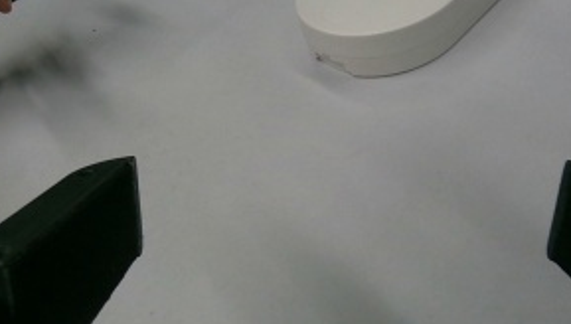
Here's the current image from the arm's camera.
distance from camera to the surface at (194, 261): 20 cm
nearest pick (the surface at (514, 240), the surface at (459, 46)): The surface at (514, 240)
the surface at (182, 202) depth (from camera): 23 cm
distance from camera to the surface at (330, 281): 18 cm
